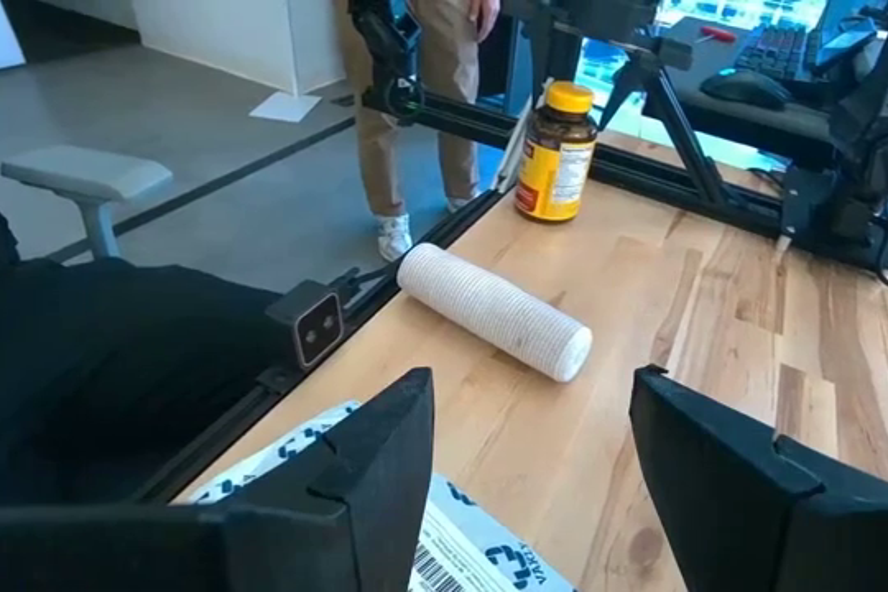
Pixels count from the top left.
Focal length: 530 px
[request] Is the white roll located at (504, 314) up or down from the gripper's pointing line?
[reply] Down.
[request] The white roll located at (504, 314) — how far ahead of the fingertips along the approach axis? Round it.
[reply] 11 in.
